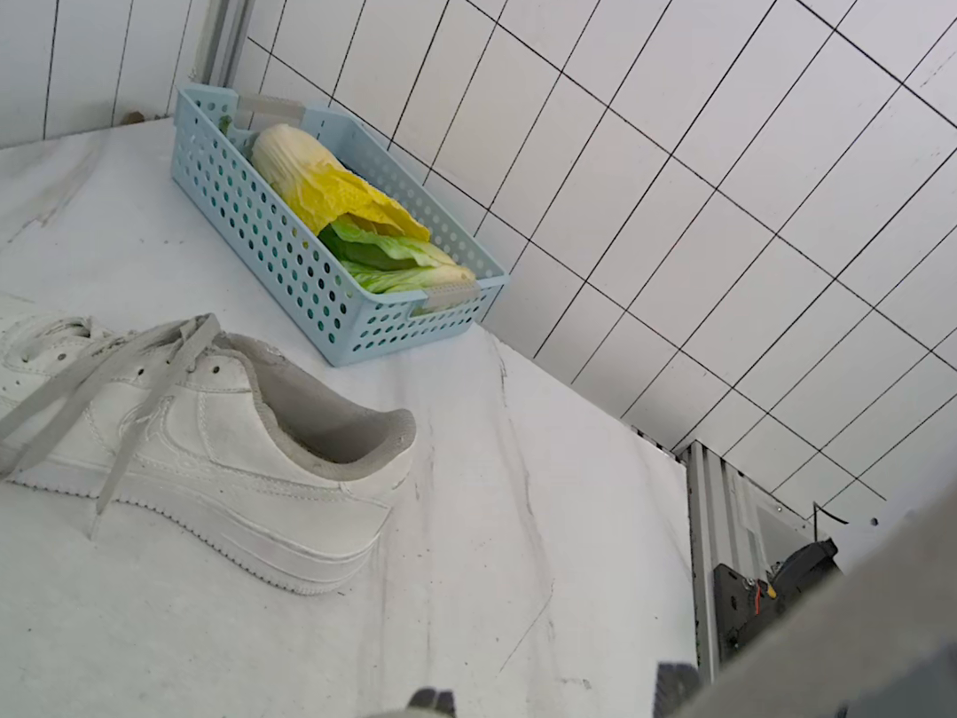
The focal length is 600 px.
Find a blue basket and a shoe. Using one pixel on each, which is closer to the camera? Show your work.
Blue basket: at (359, 327), depth: about 47.7 cm
Shoe: at (176, 419), depth: about 29.8 cm
Compare the depths: 29.8 < 47.7
Answer: shoe
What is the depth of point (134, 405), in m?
0.297
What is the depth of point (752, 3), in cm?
54.1
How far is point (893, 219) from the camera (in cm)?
59.6
